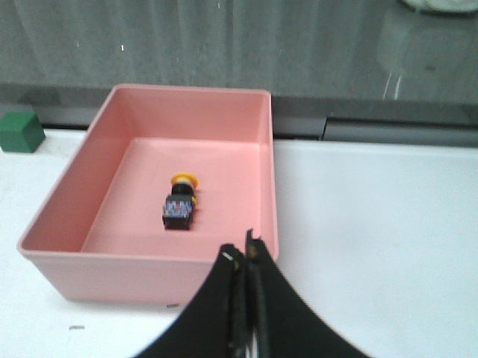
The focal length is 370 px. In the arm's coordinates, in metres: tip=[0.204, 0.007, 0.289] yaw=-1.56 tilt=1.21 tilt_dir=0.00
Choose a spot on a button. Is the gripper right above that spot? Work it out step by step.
Button: pixel (180, 203)
Where the gripper would land: below the picture
Offset right in the picture ≈ -0.075 m
Offset up in the picture ≈ 0.263 m
Picture right, in the arm's axes = (cos(yaw), sin(yaw)) = (cos(-1.56), sin(-1.56)) = (0.011, -1.000)
Picture up, in the arm's axes = (-sin(yaw), cos(yaw)) = (1.000, 0.011)
Move = offset right × picture right + offset up × picture up = -0.075 × (0.011, -1.000) + 0.263 × (1.000, 0.011) = (0.262, 0.078) m
Target = tip + move = (0.204, 0.007) + (0.262, 0.078) = (0.466, 0.085) m
Distance to move = √(0.262² + 0.078²) = 0.273 m
Lined up (within 0.02 m)? 0.273 ≥ 0.02, so no
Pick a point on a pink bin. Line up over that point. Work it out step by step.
Pink bin: pixel (89, 201)
Where the gripper would land: below the picture
Offset right in the picture ≈ -0.189 m
Offset up in the picture ≈ 0.263 m
Picture right, in the arm's axes = (cos(yaw), sin(yaw)) = (cos(-1.56), sin(-1.56)) = (0.011, -1.000)
Picture up, in the arm's axes = (-sin(yaw), cos(yaw)) = (1.000, 0.011)
Move = offset right × picture right + offset up × picture up = -0.189 × (0.011, -1.000) + 0.263 × (1.000, 0.011) = (0.261, 0.192) m
Target = tip + move = (0.204, 0.007) + (0.261, 0.192) = (0.465, 0.199) m
Distance to move = √(0.261² + 0.192²) = 0.324 m
Lined up already (within 0.02 m)? 0.324 ≥ 0.02, so no
